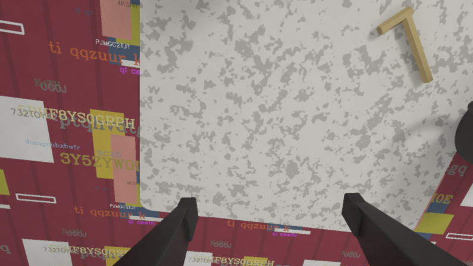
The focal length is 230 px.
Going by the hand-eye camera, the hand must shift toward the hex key up.
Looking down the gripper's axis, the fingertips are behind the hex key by 5 in.
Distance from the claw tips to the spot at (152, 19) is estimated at 7 in.
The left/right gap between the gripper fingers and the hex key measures 5 in to the right.
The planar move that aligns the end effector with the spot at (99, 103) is 6 in to the left and 1 in up.
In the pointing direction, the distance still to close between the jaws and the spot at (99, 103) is 5 in.
